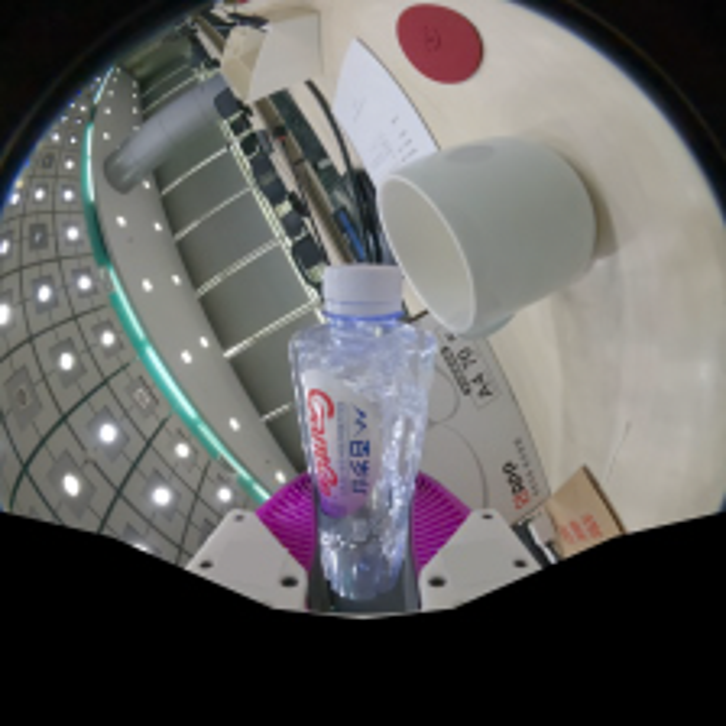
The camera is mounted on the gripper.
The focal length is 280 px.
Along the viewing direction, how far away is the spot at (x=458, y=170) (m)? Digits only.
0.086
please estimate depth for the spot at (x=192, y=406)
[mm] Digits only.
3015
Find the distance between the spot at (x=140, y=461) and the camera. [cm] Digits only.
178.9
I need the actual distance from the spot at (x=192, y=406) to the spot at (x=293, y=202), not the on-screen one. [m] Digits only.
2.719
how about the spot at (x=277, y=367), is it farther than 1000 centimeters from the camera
No
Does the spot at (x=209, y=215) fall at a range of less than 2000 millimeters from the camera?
No
